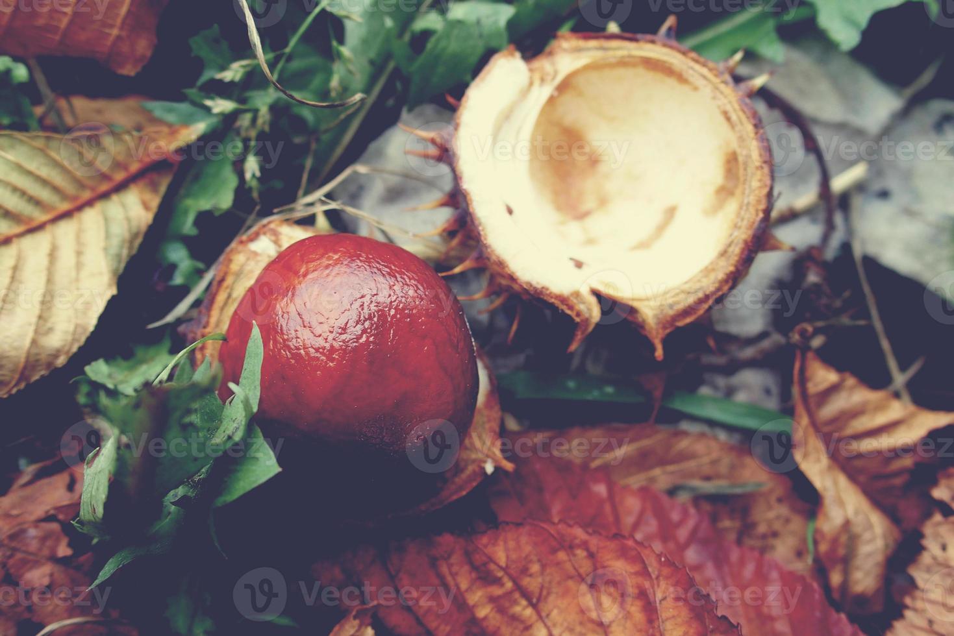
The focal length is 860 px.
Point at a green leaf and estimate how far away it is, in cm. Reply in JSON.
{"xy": [638, 396], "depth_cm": 13.1}
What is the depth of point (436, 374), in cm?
10.2
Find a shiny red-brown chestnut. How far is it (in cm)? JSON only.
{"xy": [359, 365], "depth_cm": 9.8}
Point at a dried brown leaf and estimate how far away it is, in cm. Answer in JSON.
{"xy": [699, 470], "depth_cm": 13.0}
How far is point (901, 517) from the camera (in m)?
0.127
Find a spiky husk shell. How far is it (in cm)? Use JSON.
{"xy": [580, 274], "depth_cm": 11.5}
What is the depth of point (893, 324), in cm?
13.7
